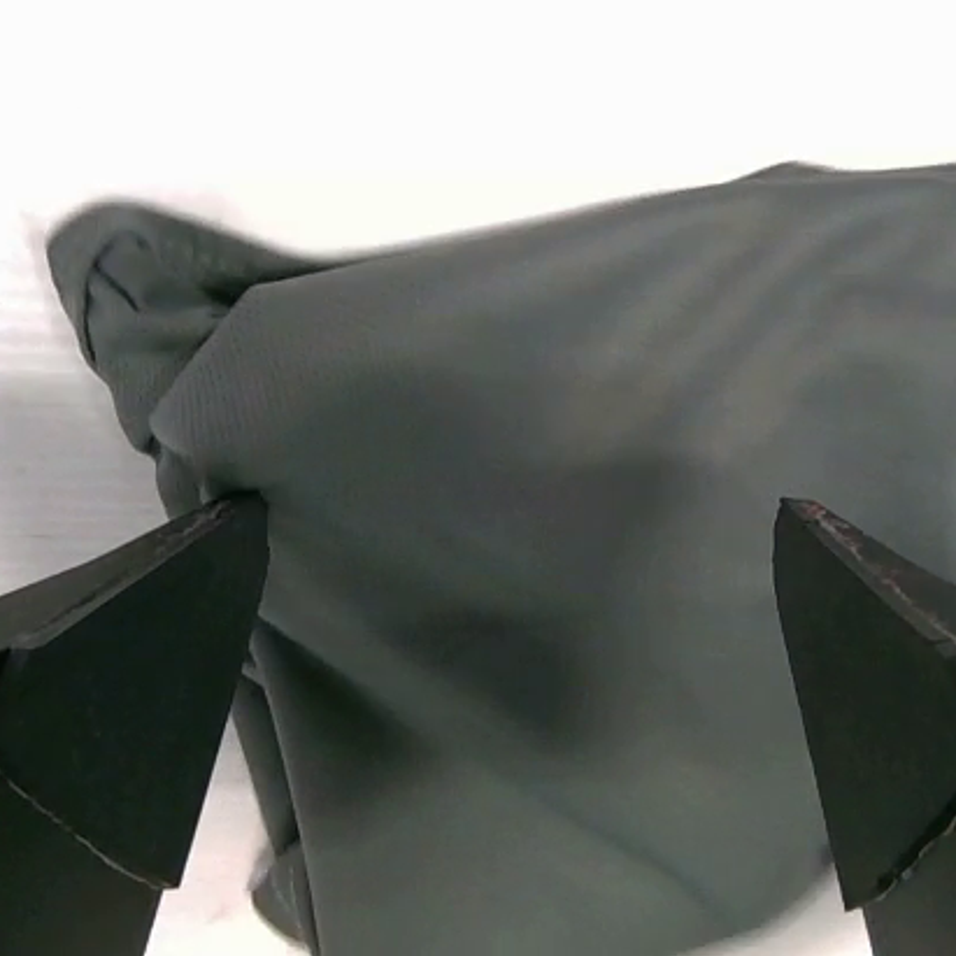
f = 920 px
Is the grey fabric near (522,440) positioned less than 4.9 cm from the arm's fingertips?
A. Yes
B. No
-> A
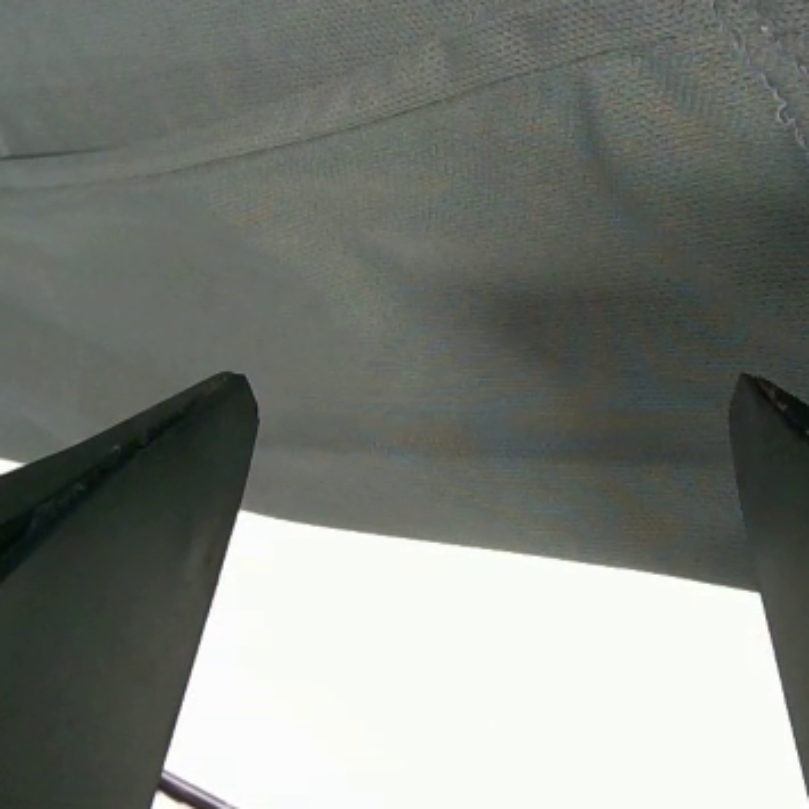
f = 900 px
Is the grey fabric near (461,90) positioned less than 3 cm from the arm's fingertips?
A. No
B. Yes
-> A
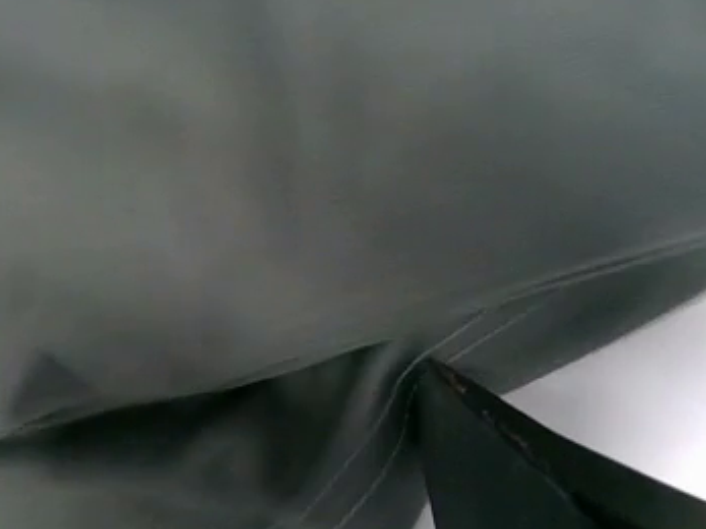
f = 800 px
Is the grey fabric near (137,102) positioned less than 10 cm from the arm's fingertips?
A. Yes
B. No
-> A
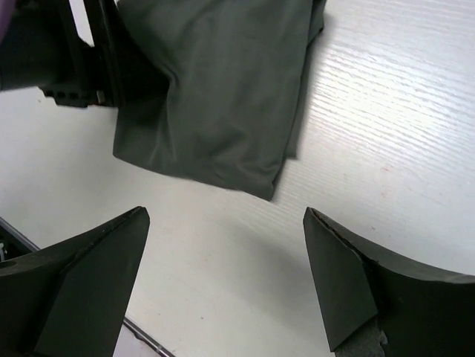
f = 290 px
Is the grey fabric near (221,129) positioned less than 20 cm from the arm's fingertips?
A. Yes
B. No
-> A
